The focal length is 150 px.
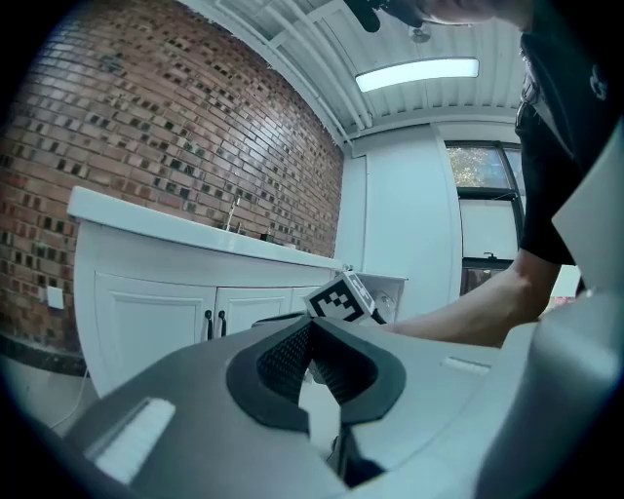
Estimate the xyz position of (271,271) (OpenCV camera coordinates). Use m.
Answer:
(-0.138, 0.089, 0.481)

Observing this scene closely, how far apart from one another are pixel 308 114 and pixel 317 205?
1075mm

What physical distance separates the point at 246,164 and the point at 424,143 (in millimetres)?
2112

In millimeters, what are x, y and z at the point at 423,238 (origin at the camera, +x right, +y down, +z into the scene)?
(1136, -70, 1297)

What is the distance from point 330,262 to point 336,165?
1.706 meters

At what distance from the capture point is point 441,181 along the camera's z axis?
4.098ft

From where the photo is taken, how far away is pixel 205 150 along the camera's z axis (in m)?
0.622

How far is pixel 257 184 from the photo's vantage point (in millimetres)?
933

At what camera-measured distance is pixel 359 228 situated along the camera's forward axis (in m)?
1.755

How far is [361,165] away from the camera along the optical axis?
1905mm

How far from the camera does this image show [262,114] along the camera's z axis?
2.897 feet

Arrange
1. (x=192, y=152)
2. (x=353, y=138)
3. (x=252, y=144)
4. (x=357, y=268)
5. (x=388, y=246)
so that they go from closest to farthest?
(x=192, y=152), (x=252, y=144), (x=388, y=246), (x=357, y=268), (x=353, y=138)

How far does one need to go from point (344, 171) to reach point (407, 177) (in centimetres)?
90.6

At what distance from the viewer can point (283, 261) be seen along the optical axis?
48.8 cm

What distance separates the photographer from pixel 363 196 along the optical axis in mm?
1804

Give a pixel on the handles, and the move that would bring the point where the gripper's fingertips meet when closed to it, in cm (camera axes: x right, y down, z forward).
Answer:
(223,324), offset (-24.7, 16.0, 22.4)

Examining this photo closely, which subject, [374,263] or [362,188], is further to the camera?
[362,188]
